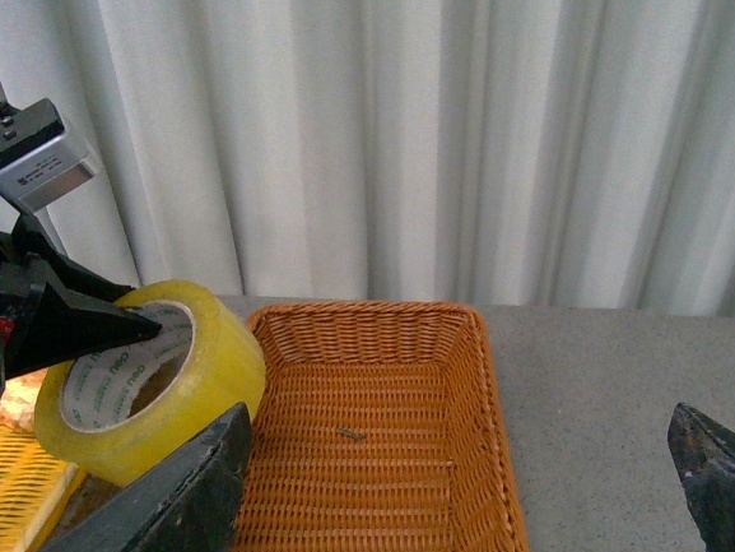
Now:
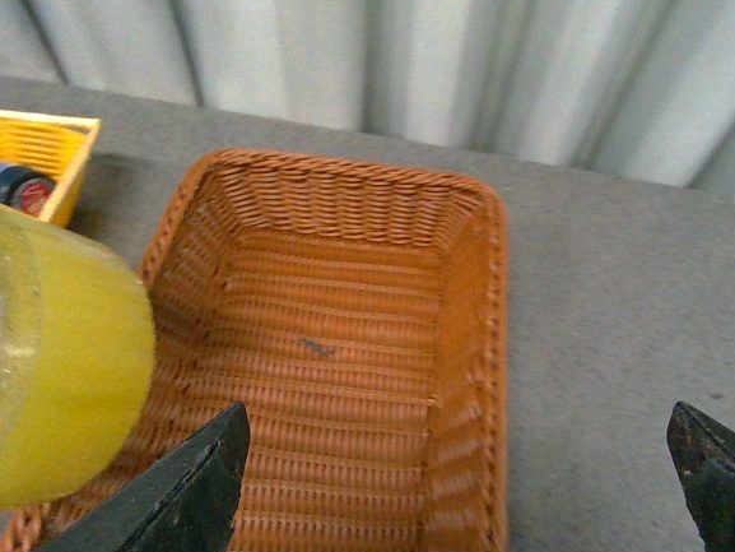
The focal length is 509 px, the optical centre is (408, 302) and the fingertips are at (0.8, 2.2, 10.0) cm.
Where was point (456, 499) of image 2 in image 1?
[481, 528]
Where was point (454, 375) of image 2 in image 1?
[463, 436]
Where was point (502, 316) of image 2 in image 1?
[493, 381]
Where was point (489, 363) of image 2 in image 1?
[490, 412]
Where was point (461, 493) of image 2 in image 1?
[485, 523]
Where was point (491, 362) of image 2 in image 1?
[490, 411]
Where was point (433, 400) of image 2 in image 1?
[451, 462]
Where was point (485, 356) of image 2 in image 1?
[486, 408]
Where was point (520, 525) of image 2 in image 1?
out of view
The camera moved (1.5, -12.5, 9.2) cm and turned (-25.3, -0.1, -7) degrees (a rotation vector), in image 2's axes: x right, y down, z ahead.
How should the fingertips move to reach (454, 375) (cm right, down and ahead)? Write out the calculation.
In image 1: (463, 436)
Lens distortion: small
With the camera's turn undone = (463, 436) rotated by (25.3, 0.1, 7) degrees = (460, 213)
Disparity in y = 213 − 375 = -162 px
Pixels from centre = 213 − 302 = -89 px
Depth = (focal length × move down − pixels from centre × move ahead) / disparity = (509 × (-12.5) − (-89) × 9.2) / (-162) = (-6362.5 − (-818.8)) / (-162) = -5543.7 / (-162) = 34.2 cm
Right of the camera = (x − centre x) × depth / focal length = (454 − 408) × 34.2 / 509 = 3.1 cm
Down from the camera = (y − centre y) × depth / focal length = (375 − 302) × 34.2 / 509 = 4.9 cm
From the fingertips = (right, down, depth) − fingertips = (3.1, 4.9, 34.2) − (0.8, 2.2, 10.0) = (2.3, 2.7, 24.2) cm
Would closing now pinch that exact spot? no
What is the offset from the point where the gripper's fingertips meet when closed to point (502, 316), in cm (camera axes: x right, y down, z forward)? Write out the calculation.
In image 1: (493, 381)
Lens distortion: small
With the camera's turn undone = (493, 381) rotated by (25.3, 0.1, 7) degrees = (500, 162)
Disparity in y = 162 − 316 = -154 px
Pixels from centre = 162 − 302 = -140 px
Depth = (focal length × move down − pixels from centre × move ahead) / disparity = (509 × (-12.5) − (-140) × 9.2) / (-154) = (-6362.5 − (-1288)) / (-154) = -5074.5 / (-154) = 33.0 cm
Right of the camera = (x − centre x) × depth / focal length = (502 − 408) × 33.0 / 509 = 6.1 cm
Down from the camera = (y − centre y) × depth / focal length = (316 − 302) × 33.0 / 509 = 0.9 cm
From the fingertips = (right, down, depth) − fingertips = (6.1, 0.9, 33.0) − (0.8, 2.2, 10.0) = (5.3, -1.3, 23.0) cm
Would closing now pinch that exact spot? no
